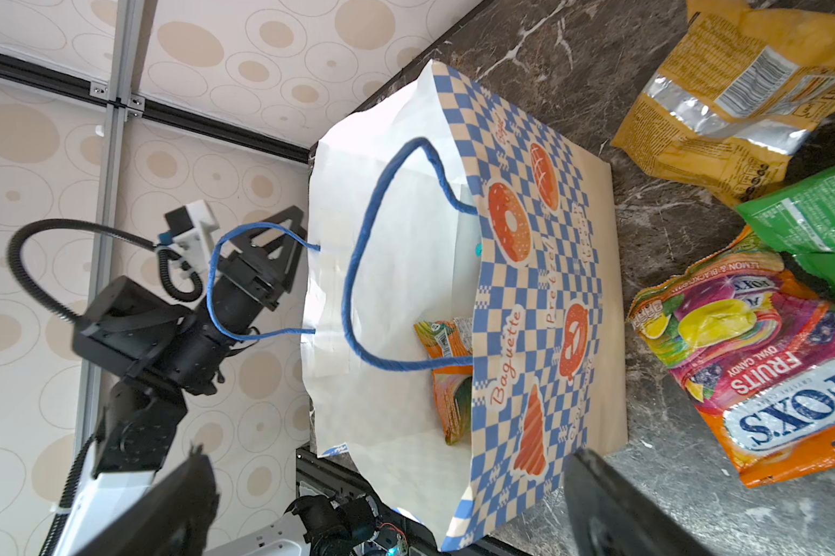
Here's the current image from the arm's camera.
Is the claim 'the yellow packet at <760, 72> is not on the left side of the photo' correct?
yes
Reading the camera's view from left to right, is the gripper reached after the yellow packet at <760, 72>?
no
